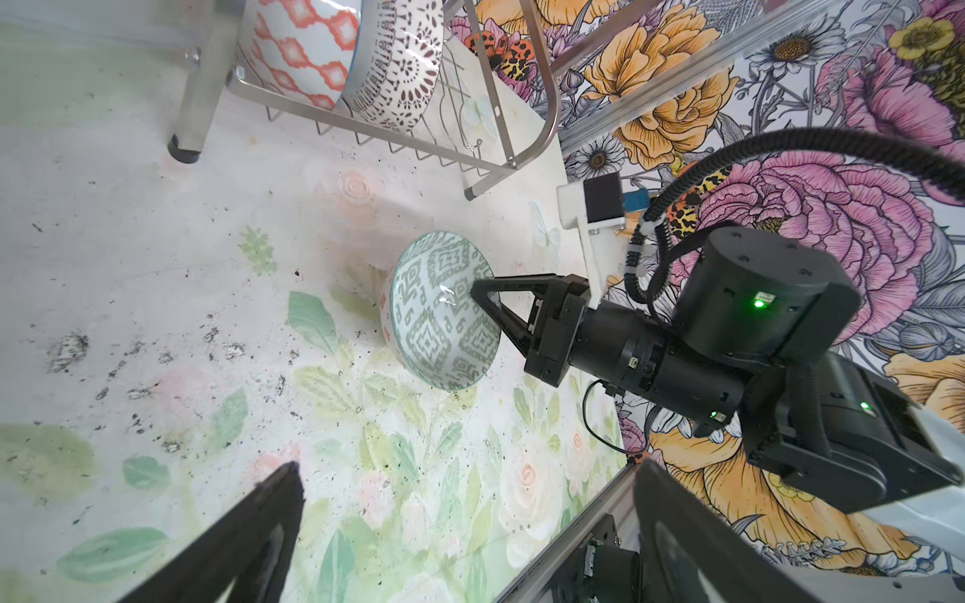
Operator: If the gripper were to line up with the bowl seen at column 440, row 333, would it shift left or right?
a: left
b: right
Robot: a
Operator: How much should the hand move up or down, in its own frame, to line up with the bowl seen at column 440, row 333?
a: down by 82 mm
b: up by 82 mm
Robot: a
